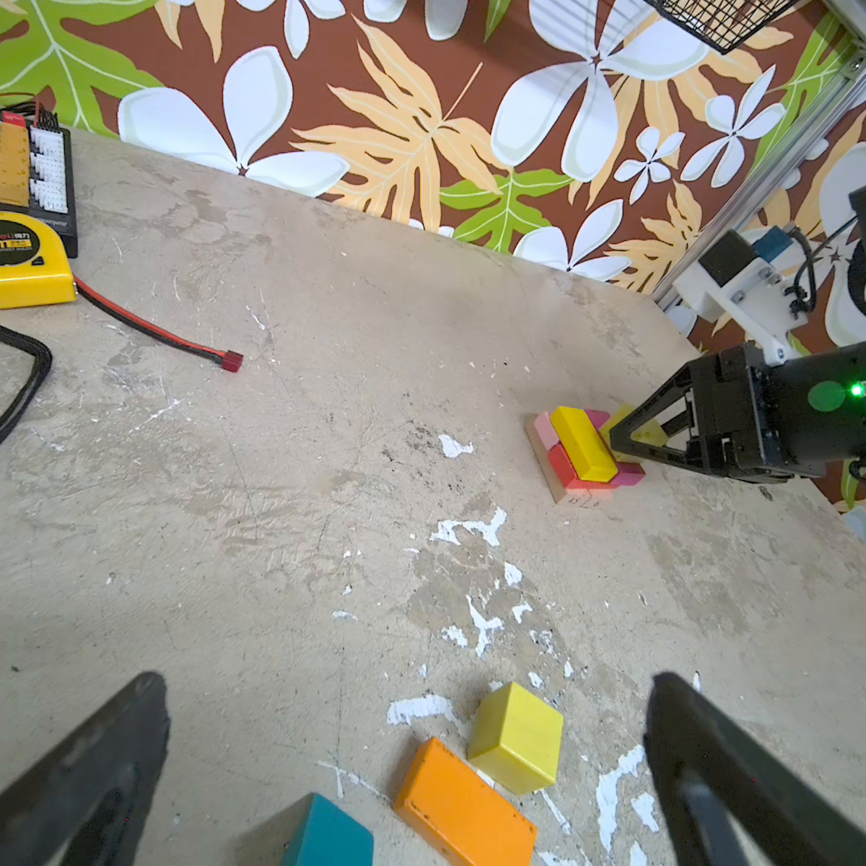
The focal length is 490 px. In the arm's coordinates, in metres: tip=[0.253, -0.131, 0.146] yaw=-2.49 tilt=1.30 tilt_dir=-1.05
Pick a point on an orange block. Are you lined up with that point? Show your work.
Orange block: at (450, 807)
Spot straight below the gripper: (250, 837)
Offset right in the picture ~ 0.076 m
Offset up in the picture ~ 0.011 m
Picture right, in the arm's axes = (cos(yaw), sin(yaw)) = (cos(-2.49), sin(-2.49)) = (-0.795, -0.606)
Picture up, in the arm's axes = (-sin(yaw), cos(yaw)) = (0.606, -0.795)
Move = offset right * picture right + offset up * picture up = 0.076 * (-0.795, -0.606) + 0.011 * (0.606, -0.795) = (-0.054, -0.055) m
Goal = tip + move = (0.253, -0.131) + (-0.054, -0.055) = (0.199, -0.186) m
Distance to move = sqrt((-0.054)**2 + (-0.055)**2) = 0.077 m
Lined up (within 0.02 m)? 0.077 >= 0.02, so no
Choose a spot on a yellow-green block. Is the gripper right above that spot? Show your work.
Yellow-green block: at (518, 732)
Spot straight below the gripper: (250, 837)
Offset right in the picture ~ 0.105 m
Offset up in the picture ~ 0.036 m
Picture right, in the arm's axes = (cos(yaw), sin(yaw)) = (cos(-2.49), sin(-2.49)) = (-0.795, -0.606)
Picture up, in the arm's axes = (-sin(yaw), cos(yaw)) = (0.606, -0.795)
Move = offset right * picture right + offset up * picture up = 0.105 * (-0.795, -0.606) + 0.036 * (0.606, -0.795) = (-0.062, -0.092) m
Goal = tip + move = (0.253, -0.131) + (-0.062, -0.092) = (0.191, -0.223) m
Distance to move = sqrt((-0.062)**2 + (-0.092)**2) = 0.111 m
Lined up (within 0.02 m)? 0.111 >= 0.02, so no
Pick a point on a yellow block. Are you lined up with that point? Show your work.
Yellow block: at (585, 449)
Spot straight below the gripper: (250, 837)
Offset right in the picture ~ 0.191 m
Offset up in the picture ~ 0.217 m
Picture right, in the arm's axes = (cos(yaw), sin(yaw)) = (cos(-2.49), sin(-2.49)) = (-0.795, -0.606)
Picture up, in the arm's axes = (-sin(yaw), cos(yaw)) = (0.606, -0.795)
Move = offset right * picture right + offset up * picture up = 0.191 * (-0.795, -0.606) + 0.217 * (0.606, -0.795) = (-0.020, -0.288) m
Goal = tip + move = (0.253, -0.131) + (-0.020, -0.288) = (0.233, -0.419) m
Distance to move = sqrt((-0.020)**2 + (-0.288)**2) = 0.289 m
Lined up (within 0.02 m)? 0.289 >= 0.02, so no
